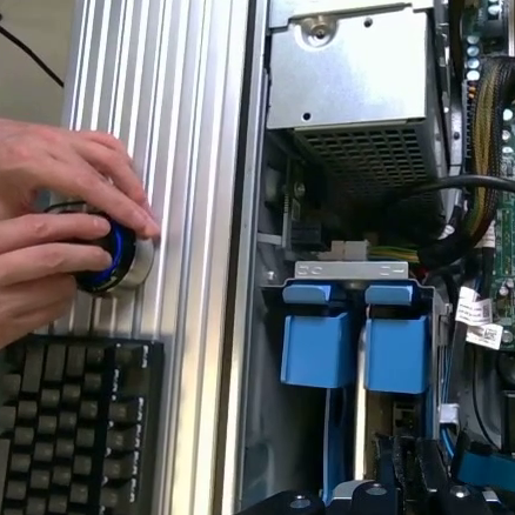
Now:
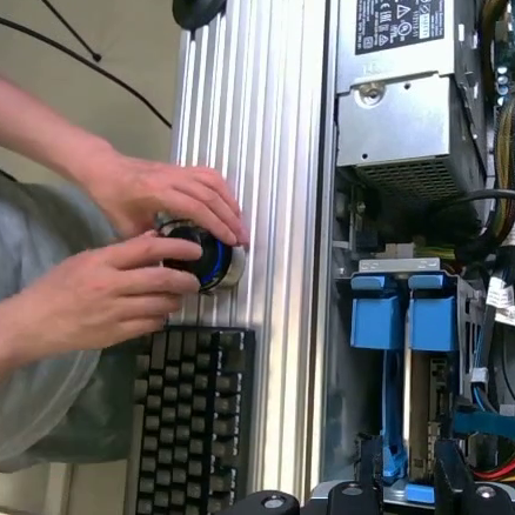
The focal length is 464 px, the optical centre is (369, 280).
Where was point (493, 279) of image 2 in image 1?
[463, 289]
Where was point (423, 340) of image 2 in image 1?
[384, 376]
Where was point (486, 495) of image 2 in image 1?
on the gripper
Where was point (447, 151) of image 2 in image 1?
[422, 113]
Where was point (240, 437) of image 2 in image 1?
[139, 480]
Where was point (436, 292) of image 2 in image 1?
[404, 309]
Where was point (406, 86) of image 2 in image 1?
[366, 22]
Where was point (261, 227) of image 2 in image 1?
[176, 212]
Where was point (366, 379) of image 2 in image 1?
[301, 419]
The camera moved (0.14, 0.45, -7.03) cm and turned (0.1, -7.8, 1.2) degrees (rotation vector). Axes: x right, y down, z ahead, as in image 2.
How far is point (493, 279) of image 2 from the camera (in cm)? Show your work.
Same point in image 1: (463, 289)
Lens distortion: small
Without the rotation = (463, 289) rotated by (-0.1, 7.8, -1.2) degrees = (531, 287)
Parallax in x = 531 - 493 = 38 px
Pixels from centre = 531 - 369 = 162 px
Depth = (focal length · move right - pixels from centre · move ahead) / parallax = (464 · 0.14 - 162 · (-7.03)) / 38 = (64.96 - (-1138.86)) / 38 = 1203.82 / 38 = 31.7 cm
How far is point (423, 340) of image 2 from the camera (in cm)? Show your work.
Same point in image 1: (384, 376)
Lens distortion: small
Without the rotation = (384, 376) rotated by (-0.1, 7.8, -1.2) degrees = (450, 377)
Parallax in y = 377 - 340 = 37 px
Pixels from centre = 377 - 280 = 97 px
Depth = (focal length · move down - pixels from centre · move ahead) / parallax = (464 · 0.45 - 97 · (-7.03)) / 37 = (208.8 - (-681.91)) / 37 = 890.71 / 37 = 24.1 cm
